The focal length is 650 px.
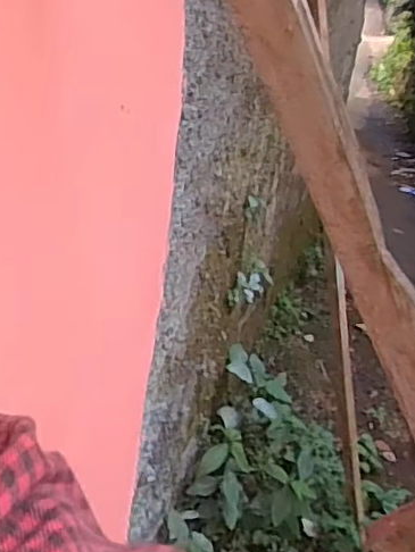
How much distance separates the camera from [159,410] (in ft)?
4.349

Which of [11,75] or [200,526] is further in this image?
[200,526]

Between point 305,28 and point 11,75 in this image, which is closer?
point 305,28

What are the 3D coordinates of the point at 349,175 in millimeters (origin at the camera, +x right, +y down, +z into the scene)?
(94, -68, 434)

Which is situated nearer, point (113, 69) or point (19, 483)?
point (19, 483)

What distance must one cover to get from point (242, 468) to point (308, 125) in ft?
4.357

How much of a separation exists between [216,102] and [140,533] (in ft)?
2.845

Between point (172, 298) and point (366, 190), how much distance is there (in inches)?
31.29

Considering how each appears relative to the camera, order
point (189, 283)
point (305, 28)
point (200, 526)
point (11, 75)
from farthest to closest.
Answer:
point (200, 526) > point (189, 283) > point (11, 75) > point (305, 28)

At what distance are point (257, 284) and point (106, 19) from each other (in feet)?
4.259

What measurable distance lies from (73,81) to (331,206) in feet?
1.253

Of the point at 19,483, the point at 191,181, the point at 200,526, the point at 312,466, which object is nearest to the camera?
the point at 19,483

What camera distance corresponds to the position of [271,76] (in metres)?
0.429

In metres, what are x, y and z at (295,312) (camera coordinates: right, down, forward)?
(0.362, 0.144, 2.791)

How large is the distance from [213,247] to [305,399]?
3.870ft

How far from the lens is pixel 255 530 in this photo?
5.821ft

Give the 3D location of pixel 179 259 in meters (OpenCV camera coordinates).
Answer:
(-0.052, -0.033, 1.185)

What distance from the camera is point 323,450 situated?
6.473 ft

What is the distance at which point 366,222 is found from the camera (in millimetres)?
439

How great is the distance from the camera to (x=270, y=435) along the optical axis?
6.697ft

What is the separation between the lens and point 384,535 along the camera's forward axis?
547 millimetres

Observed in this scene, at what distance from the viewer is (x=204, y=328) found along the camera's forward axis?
153.4cm

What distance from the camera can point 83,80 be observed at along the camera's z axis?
70.1 centimetres
